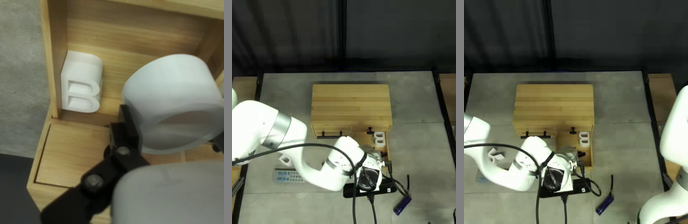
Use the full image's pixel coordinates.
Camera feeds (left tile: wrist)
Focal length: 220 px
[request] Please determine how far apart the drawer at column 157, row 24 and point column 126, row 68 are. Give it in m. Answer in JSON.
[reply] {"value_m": 0.066}
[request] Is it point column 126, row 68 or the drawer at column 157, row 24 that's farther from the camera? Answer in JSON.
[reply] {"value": "point column 126, row 68"}
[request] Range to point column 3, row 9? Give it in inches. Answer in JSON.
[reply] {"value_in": 9.4}
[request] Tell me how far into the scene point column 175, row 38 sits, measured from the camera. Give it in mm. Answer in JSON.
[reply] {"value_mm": 242}
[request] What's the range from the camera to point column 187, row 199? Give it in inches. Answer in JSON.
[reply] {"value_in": 2.9}
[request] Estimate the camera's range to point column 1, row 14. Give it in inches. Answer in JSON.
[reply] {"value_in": 9.6}
